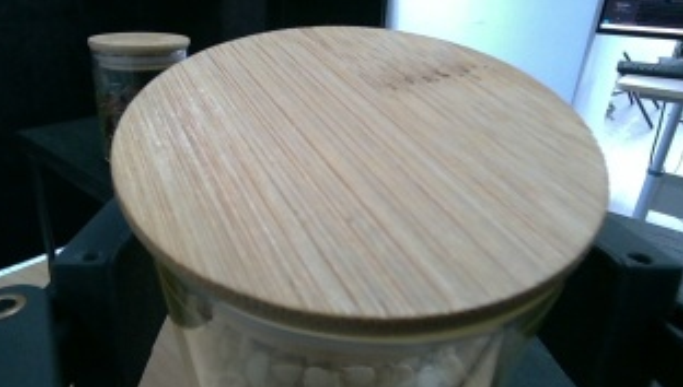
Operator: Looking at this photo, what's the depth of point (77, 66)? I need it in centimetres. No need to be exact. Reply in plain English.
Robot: Point (77, 66) sits 120 cm from the camera.
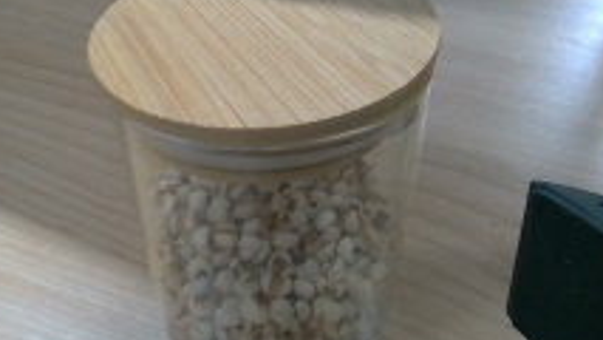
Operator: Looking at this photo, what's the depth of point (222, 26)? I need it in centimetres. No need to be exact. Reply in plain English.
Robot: Point (222, 26) sits 12 cm from the camera.
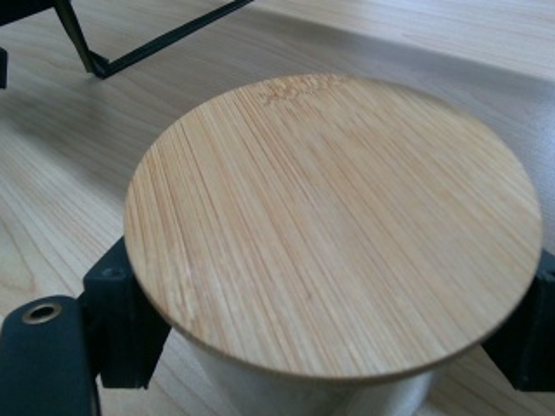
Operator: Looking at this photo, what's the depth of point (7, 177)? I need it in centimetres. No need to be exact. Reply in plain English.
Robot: Point (7, 177) sits 20 cm from the camera.
